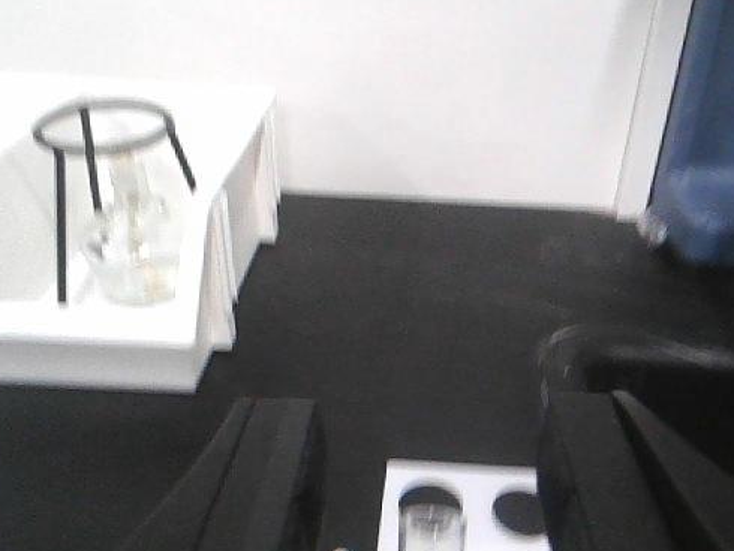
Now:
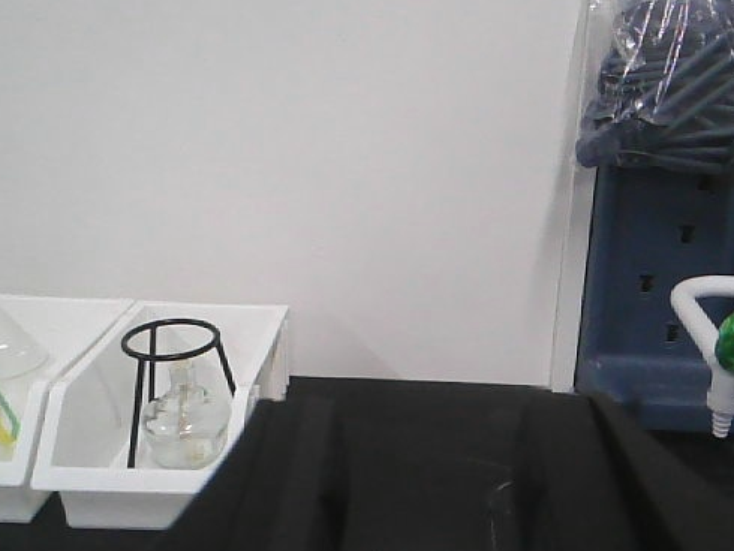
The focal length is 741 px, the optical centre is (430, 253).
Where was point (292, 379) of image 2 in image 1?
[285, 198]
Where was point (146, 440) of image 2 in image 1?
[88, 267]
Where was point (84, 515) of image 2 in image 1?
[2, 366]
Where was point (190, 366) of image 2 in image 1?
[138, 164]
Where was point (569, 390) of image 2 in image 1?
[642, 212]
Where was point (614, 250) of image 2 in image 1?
[728, 19]
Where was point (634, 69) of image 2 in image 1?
out of view
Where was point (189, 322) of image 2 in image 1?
[132, 103]
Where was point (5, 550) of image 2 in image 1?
out of view
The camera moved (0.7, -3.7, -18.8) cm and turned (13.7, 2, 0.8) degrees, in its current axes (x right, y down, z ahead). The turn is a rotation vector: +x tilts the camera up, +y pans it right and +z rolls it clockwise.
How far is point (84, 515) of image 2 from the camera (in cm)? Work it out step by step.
Same point in image 1: (2, 366)
Lens distortion: small
With the camera's turn undone = (2, 366) rotated by (-13.7, -2, -0.8) degrees = (-62, 570)
Disparity in x = -62 - 84 = -146 px
Pixels from centre = -62 - 430 = -492 px
Depth = (focal length · move right - pixels from centre · move ahead) / disparity = (741 · 0.7 - (-492) · (-18.8)) / (-146) = (518.7 - 9249.6) / (-146) = -8730.9 / (-146) = 59.8 cm
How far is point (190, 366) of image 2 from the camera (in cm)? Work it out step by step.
Same point in image 1: (138, 164)
Lens distortion: small
With the camera's turn undone = (138, 164) rotated by (-13.7, -2, -0.8) degrees = (107, 346)
Disparity in x = 107 - 190 = -83 px
Pixels from centre = 107 - 430 = -323 px
Depth = (focal length · move right - pixels from centre · move ahead) / disparity = (741 · 0.7 - (-323) · (-18.8)) / (-83) = (518.7 - 6072.4) / (-83) = -5553.7 / (-83) = 66.9 cm
